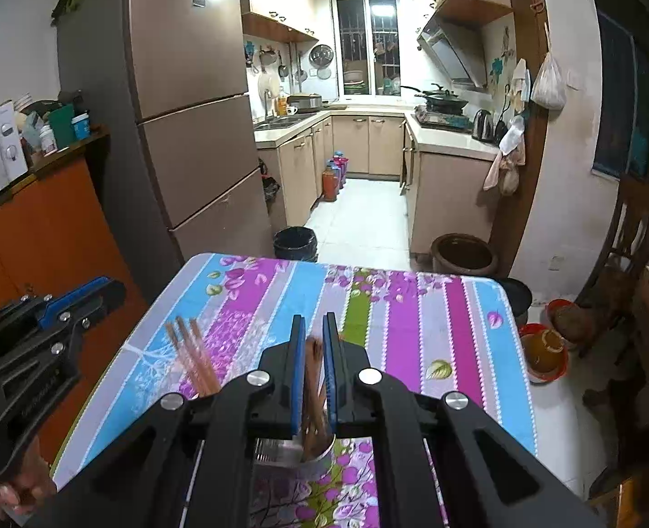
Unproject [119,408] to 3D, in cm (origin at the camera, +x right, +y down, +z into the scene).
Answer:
(-36.0, 26.1, 34.5)

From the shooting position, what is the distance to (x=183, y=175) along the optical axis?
76.5 centimetres

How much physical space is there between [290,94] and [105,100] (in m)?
2.681

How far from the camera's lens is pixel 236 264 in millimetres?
659

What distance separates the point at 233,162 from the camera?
0.995 meters

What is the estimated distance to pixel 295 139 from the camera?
1775 mm

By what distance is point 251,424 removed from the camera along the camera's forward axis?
65mm

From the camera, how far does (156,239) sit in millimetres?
828

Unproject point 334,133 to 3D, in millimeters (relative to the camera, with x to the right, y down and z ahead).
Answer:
(121, -1404, 2768)

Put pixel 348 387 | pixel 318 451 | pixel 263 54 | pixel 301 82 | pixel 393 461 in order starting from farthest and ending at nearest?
pixel 301 82
pixel 263 54
pixel 318 451
pixel 348 387
pixel 393 461

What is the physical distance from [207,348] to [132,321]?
695 mm

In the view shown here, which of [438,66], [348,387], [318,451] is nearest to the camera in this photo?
[348,387]

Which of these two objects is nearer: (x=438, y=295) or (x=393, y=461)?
(x=393, y=461)

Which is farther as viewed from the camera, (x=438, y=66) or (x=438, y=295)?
(x=438, y=66)

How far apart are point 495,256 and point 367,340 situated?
3.944ft

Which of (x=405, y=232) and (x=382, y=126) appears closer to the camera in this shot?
(x=405, y=232)

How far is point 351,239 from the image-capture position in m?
2.099

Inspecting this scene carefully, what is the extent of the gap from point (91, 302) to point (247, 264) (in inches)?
21.59

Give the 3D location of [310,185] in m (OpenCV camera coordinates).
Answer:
(-0.113, -0.649, 2.230)

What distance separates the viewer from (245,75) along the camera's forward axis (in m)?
0.926

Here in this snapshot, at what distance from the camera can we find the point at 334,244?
2.059m

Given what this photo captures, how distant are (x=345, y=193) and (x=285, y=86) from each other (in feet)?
4.680

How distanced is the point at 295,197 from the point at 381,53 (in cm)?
230.9
